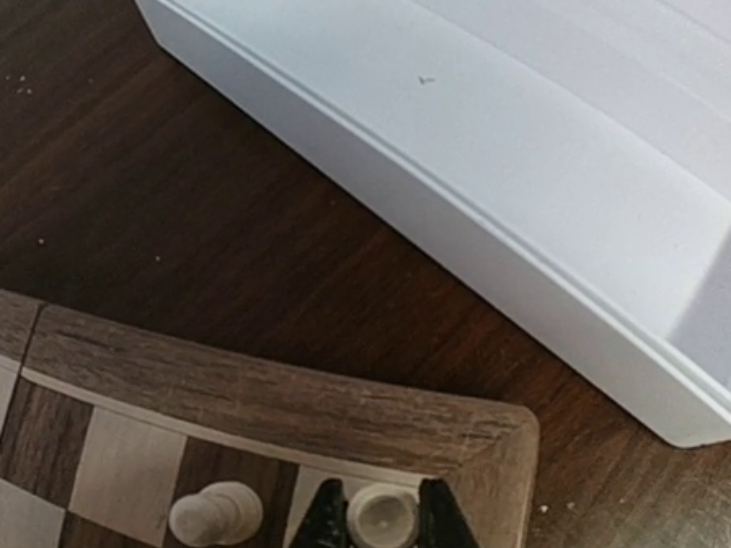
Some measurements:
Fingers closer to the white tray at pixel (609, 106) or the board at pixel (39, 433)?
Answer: board
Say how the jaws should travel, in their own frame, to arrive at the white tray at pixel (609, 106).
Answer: right by 80 mm, up by 48 mm and forward by 121 mm
